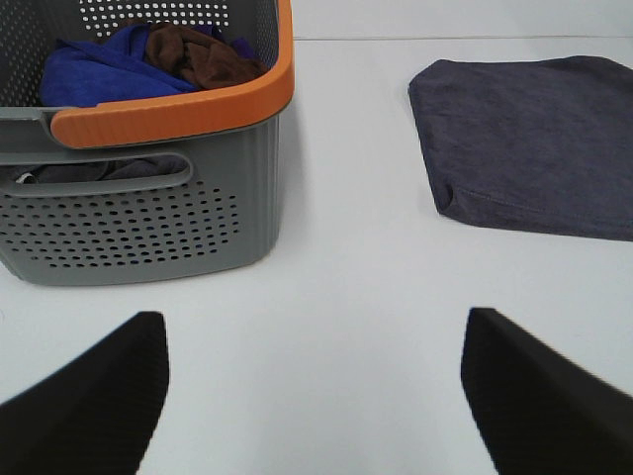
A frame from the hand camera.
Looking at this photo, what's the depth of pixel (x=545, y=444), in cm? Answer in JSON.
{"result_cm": 8.5}
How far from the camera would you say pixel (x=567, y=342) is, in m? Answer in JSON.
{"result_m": 0.404}
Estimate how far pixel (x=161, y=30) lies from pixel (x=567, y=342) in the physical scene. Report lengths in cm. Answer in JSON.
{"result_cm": 50.4}
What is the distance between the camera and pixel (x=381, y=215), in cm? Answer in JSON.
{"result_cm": 48.8}
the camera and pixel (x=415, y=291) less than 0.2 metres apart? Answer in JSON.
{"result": false}
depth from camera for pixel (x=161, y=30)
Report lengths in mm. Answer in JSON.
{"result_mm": 540}
